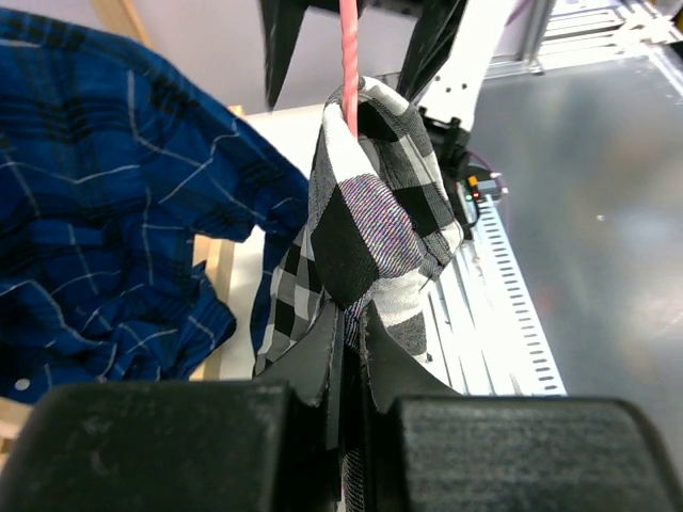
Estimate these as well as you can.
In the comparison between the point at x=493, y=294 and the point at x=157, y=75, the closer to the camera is the point at x=157, y=75.
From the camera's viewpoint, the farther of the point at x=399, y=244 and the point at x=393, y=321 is the point at x=393, y=321.
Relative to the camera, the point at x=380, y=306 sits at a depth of 14.4 cm.
